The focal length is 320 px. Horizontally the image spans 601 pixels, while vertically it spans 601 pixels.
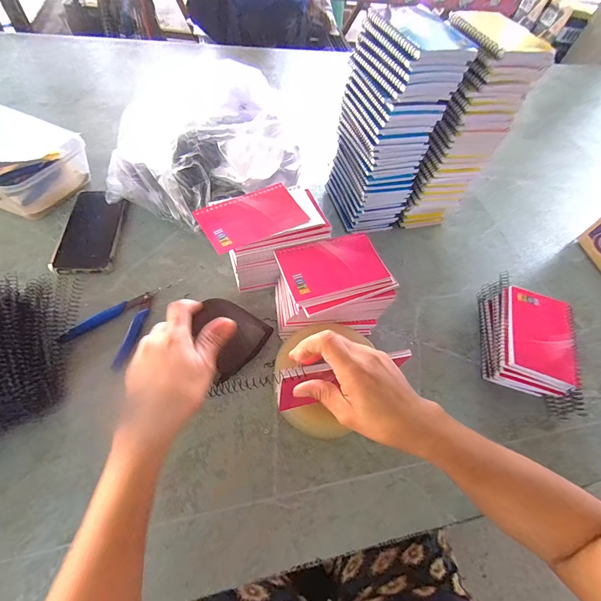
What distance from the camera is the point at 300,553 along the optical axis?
0.331m

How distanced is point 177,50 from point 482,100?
96.5 centimetres

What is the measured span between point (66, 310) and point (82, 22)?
60.17 inches

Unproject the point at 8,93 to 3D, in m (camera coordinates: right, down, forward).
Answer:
(-0.671, -0.476, 0.744)

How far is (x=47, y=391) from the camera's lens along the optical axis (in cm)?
36.5

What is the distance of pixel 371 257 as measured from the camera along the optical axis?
42.5 centimetres

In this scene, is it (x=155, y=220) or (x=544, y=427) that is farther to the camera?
(x=155, y=220)

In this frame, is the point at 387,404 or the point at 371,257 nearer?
the point at 387,404

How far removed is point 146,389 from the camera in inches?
10.41

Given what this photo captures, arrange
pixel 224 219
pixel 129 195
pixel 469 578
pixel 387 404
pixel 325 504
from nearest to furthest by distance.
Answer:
pixel 387 404 → pixel 325 504 → pixel 224 219 → pixel 129 195 → pixel 469 578

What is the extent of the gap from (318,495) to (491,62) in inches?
22.07

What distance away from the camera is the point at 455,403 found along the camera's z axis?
0.447 m

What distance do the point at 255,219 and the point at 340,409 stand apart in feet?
0.851

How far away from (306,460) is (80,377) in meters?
0.289

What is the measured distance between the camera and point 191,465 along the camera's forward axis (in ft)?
1.184

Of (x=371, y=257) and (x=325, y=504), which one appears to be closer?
(x=325, y=504)

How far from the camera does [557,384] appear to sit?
39.8 cm

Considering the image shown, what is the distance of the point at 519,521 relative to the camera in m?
0.276

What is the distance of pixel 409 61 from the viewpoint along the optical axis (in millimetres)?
373

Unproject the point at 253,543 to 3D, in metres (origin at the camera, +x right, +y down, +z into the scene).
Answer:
(-0.048, 0.247, 0.330)

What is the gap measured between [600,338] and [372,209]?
1.389ft

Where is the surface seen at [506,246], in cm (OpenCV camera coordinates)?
(39.8, -10.4, 62.5)

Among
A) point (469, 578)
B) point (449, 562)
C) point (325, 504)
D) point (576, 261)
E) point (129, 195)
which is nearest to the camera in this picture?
point (325, 504)
